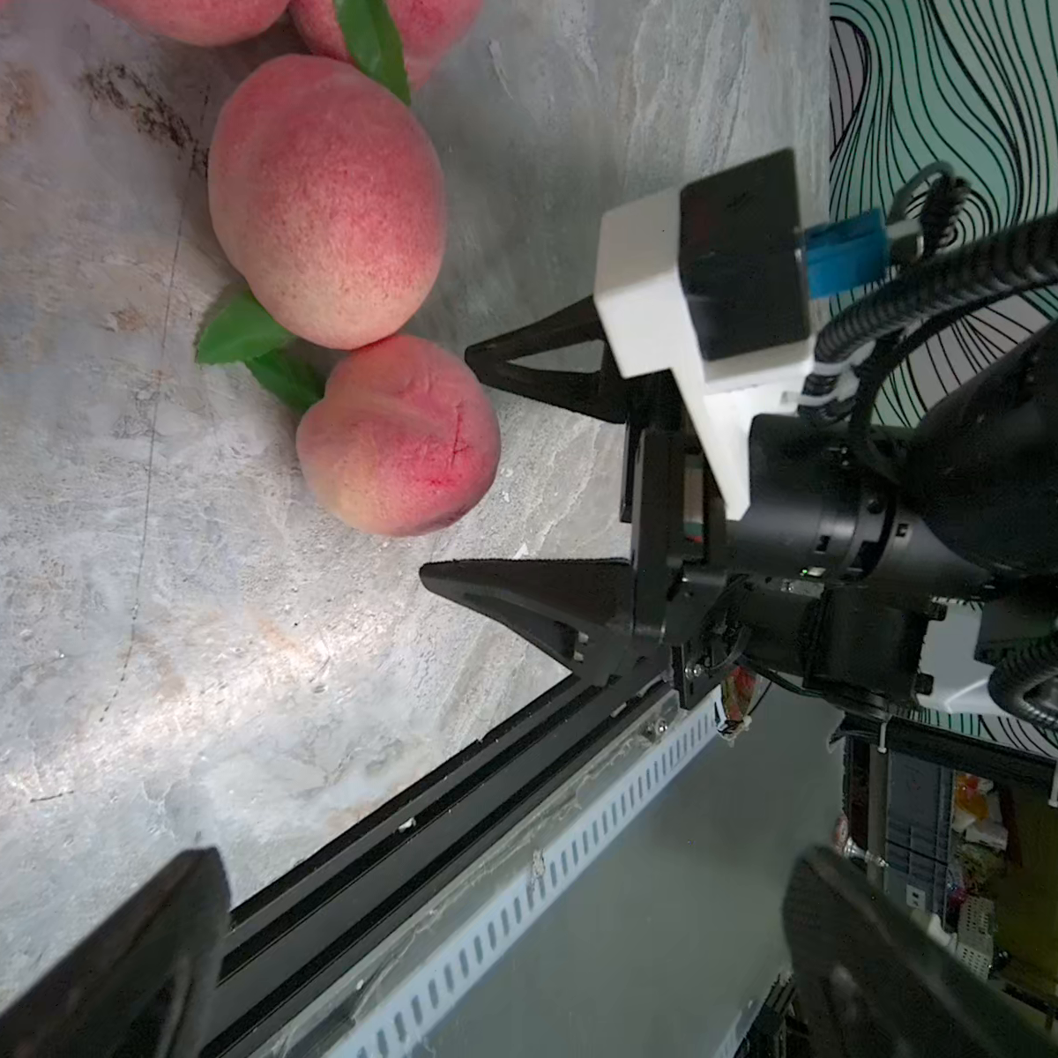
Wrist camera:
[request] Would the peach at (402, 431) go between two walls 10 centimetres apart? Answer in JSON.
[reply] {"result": true}
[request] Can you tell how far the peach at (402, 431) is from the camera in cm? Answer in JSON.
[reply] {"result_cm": 20.4}
